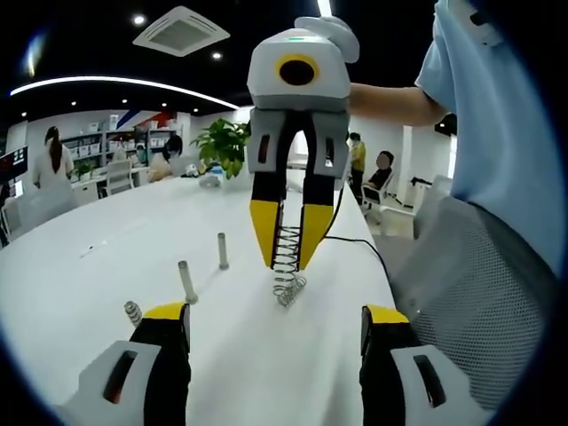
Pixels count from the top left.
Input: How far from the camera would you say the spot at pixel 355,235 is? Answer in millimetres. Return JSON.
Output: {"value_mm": 421}
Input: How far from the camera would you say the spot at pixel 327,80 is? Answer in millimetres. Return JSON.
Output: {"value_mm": 99}
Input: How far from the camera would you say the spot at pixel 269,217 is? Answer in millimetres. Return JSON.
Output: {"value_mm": 127}
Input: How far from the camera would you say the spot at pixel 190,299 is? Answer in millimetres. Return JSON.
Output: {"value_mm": 199}
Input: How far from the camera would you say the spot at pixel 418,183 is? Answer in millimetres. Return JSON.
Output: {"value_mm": 2977}
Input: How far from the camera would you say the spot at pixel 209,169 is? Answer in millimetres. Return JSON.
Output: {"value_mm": 1274}
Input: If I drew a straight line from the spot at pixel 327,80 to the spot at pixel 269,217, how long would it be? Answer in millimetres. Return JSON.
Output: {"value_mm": 106}
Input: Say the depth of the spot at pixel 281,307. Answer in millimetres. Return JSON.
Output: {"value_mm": 211}
